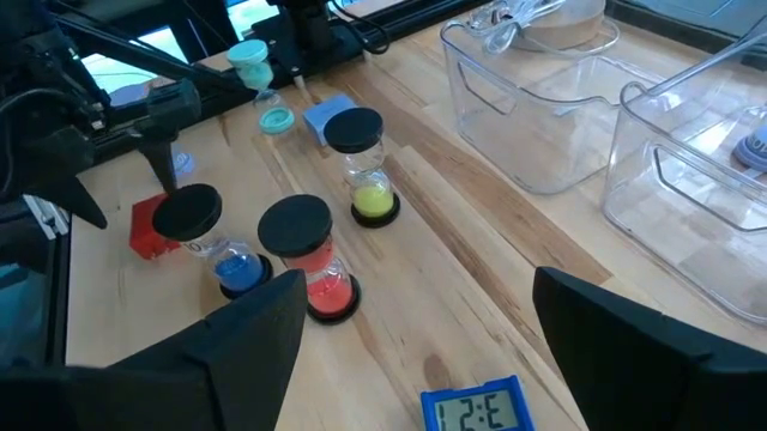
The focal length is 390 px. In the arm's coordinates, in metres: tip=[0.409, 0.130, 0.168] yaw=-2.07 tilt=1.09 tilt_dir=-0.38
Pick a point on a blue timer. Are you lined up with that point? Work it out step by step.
Blue timer: at (485, 407)
Going straight down, the gripper lands at: (472, 429)
Error right in the image ≈ 0.010 m
Error up in the image ≈ 0.009 m
Image right, in the arm's axes = (cos(yaw), sin(yaw)) = (cos(-2.07), sin(-2.07)) = (-0.479, -0.878)
Image up, in the arm's axes = (-sin(yaw), cos(yaw)) = (0.878, -0.479)
Move = error right × image right + error up × image up = 0.010 × (-0.479, -0.878) + 0.009 × (0.878, -0.479) = (0.003, -0.013) m
New position = tip + move = (0.409, 0.130) + (0.003, -0.013) = (0.412, 0.117) m
Distance to move = √(0.003² + (-0.013)²) = 0.013 m
Lined up (within 0.02 m)? 0.013 < 0.02, so yes
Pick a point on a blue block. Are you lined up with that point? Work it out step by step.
Blue block: at (320, 113)
Going straight down, the gripper lands at: (472, 429)
Error right in the image ≈ -0.127 m
Error up in the image ≈ 0.323 m
Image right, in the arm's axes = (cos(yaw), sin(yaw)) = (cos(-2.07), sin(-2.07)) = (-0.479, -0.878)
Image up, in the arm's axes = (-sin(yaw), cos(yaw)) = (0.878, -0.479)
Move = error right × image right + error up × image up = -0.127 × (-0.479, -0.878) + 0.323 × (0.878, -0.479) = (0.344, -0.043) m
New position = tip + move = (0.409, 0.130) + (0.344, -0.043) = (0.753, 0.087) m
Distance to move = √(0.344² + (-0.043)²) = 0.347 m
Lined up (within 0.02 m)? 0.347 ≥ 0.02, so no
